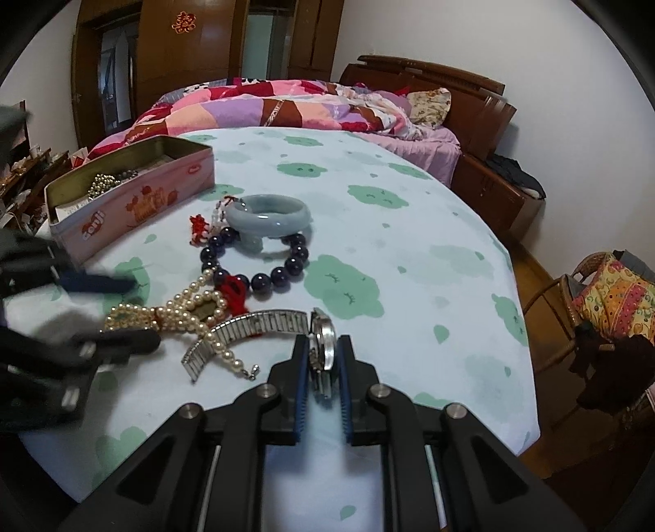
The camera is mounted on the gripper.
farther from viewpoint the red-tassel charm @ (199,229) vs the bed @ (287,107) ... the bed
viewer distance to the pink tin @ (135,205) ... 18.7cm
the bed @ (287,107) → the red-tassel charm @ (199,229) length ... 102.5cm
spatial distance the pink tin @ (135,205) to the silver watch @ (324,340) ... 22.0cm
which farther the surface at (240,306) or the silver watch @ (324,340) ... the surface at (240,306)
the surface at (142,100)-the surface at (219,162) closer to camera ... the surface at (219,162)
